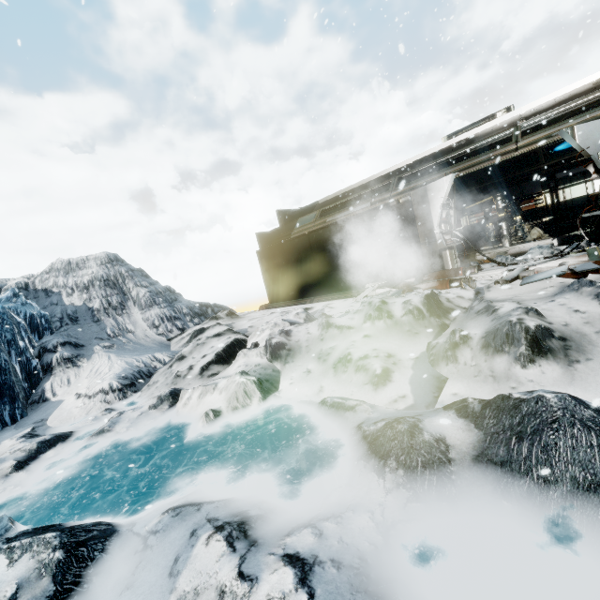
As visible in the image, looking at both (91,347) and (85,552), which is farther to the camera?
(91,347)

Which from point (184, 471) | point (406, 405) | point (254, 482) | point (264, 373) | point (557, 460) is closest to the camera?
point (557, 460)

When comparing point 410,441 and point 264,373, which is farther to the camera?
point 264,373

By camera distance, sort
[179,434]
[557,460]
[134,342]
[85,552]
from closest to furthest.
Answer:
[557,460] < [85,552] < [179,434] < [134,342]

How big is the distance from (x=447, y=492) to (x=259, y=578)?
1.86 metres

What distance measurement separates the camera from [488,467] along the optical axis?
2938mm

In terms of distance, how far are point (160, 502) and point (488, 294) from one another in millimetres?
7379

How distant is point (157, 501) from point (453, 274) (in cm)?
837

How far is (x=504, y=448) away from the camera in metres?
2.94

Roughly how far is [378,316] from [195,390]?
4315 millimetres

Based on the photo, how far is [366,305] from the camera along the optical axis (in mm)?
7051

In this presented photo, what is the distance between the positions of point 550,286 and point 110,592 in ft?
26.5

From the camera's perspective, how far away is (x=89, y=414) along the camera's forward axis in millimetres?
7859

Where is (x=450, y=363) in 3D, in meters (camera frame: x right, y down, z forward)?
(2.42, 1.02, 4.83)

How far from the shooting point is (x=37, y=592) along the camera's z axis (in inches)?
103

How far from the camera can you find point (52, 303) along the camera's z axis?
44.4ft

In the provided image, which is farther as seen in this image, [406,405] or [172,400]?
[172,400]

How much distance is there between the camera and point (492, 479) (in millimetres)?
2852

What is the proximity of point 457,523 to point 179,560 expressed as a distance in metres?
2.54

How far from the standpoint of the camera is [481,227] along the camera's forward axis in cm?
1559

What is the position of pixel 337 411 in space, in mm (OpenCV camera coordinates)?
(602, 1762, 4758)

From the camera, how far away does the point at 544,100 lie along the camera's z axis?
9.14 m

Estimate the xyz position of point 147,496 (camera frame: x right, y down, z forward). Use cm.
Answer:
(-218, 282, 430)
